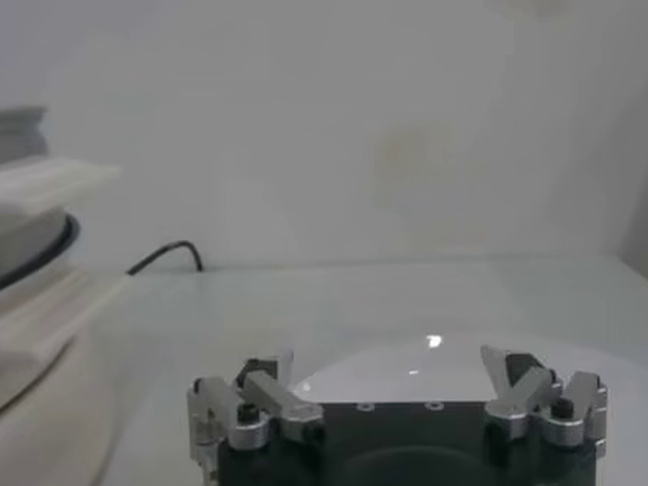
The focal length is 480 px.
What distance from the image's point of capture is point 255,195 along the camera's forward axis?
1.875ft

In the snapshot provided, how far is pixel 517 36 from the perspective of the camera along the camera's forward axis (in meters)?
0.50

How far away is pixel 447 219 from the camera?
22.48 inches

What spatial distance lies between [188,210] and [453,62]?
1.132 feet

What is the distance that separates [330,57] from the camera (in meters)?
0.52

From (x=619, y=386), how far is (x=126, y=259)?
1.757ft

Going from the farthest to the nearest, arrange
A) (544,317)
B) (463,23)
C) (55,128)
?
(55,128)
(463,23)
(544,317)

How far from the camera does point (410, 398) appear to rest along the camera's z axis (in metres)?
0.34

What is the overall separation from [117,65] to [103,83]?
0.083 ft

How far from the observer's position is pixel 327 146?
1.801ft

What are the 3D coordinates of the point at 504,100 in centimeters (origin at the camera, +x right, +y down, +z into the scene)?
(20.3, -16.0, 52.3)

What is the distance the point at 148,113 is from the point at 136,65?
0.164ft

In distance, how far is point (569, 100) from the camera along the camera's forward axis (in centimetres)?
52.0

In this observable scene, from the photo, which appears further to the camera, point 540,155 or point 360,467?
point 540,155

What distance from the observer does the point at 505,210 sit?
565mm

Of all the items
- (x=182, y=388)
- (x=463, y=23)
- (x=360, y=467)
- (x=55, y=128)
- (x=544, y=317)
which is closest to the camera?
(x=360, y=467)

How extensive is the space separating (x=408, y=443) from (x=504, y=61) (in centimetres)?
48.2

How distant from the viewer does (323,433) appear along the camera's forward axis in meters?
0.15

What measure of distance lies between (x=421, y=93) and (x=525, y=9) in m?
0.14

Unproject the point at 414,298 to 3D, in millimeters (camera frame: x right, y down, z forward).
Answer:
(95, 58, 495)

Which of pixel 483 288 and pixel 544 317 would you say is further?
pixel 483 288

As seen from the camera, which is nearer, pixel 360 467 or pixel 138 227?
pixel 360 467

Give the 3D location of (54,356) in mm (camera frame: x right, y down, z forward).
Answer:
(-148, 62, 277)
